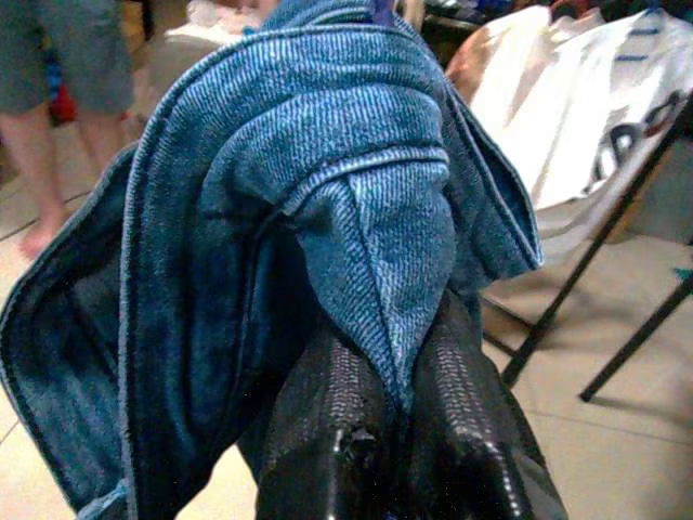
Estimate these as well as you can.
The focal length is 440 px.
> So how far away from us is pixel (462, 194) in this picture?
0.111m.
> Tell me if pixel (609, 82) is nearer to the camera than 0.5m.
No.
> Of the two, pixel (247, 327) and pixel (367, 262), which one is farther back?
Pixel (247, 327).
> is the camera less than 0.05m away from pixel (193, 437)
No.
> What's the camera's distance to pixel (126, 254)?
0.089m.
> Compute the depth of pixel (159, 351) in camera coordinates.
0.100m.
